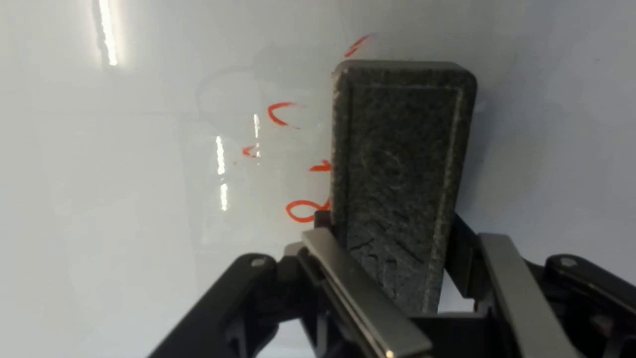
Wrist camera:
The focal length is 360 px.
the duster at <398, 148> distance to camera:
0.137 metres.
point <32, 165> camera distance:
0.181 metres.
range to the white board at <114, 239>:
0.193 metres.
point <212, 214> depth value:
0.185 metres.
point <93, 40> depth (from camera):
0.161 metres.
estimated depth of point <273, 82>:
0.164 metres.
